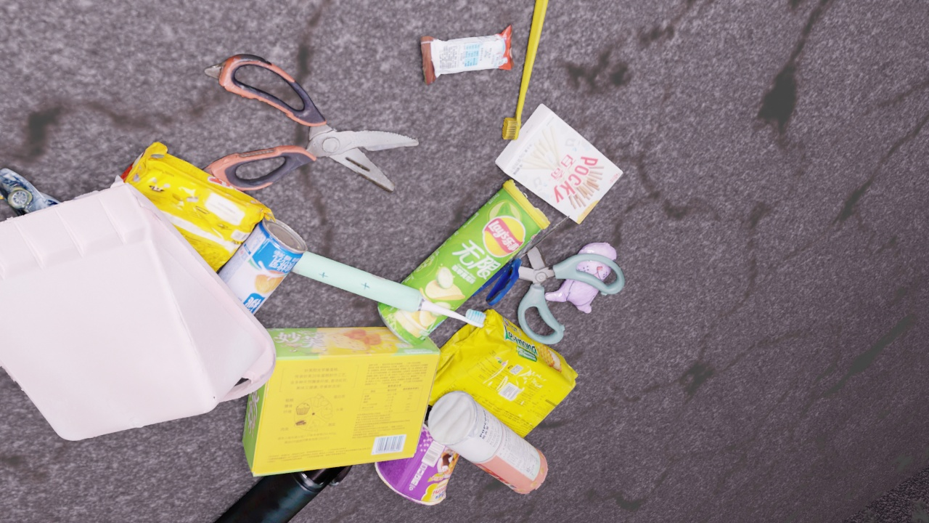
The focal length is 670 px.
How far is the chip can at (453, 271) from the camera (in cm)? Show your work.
Edge pixels: (390, 330), (529, 201)
Physical size across the line of sight ≈ 22.1 cm
Apparent size = √((529 - 390)² + (330 - 201)²) = 190 px
Depth = focal length × physical size / apparent size = 670 × 22.1 / 190 = 77.9 cm
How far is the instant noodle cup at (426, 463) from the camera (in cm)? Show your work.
Edge pixels: (383, 461), (432, 505)
Physical size across the line of sight ≈ 9.3 cm
Apparent size = √((432 - 383)² + (505 - 461)²) = 66 px
Depth = focal length × physical size / apparent size = 670 × 9.3 / 66 = 94.4 cm
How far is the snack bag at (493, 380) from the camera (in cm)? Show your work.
Edge pixels: (443, 344), (548, 414)
Physical size across the line of sight ≈ 17.9 cm
Apparent size = √((548 - 443)² + (414 - 344)²) = 126 px
Depth = focal length × physical size / apparent size = 670 × 17.9 / 126 = 95.2 cm
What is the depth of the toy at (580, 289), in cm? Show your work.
Edge pixels: (608, 243), (576, 307)
Physical size across the line of sight ≈ 9.9 cm
Apparent size = √((608 - 576)² + (307 - 243)²) = 72 px
Depth = focal length × physical size / apparent size = 670 × 9.9 / 72 = 92.1 cm
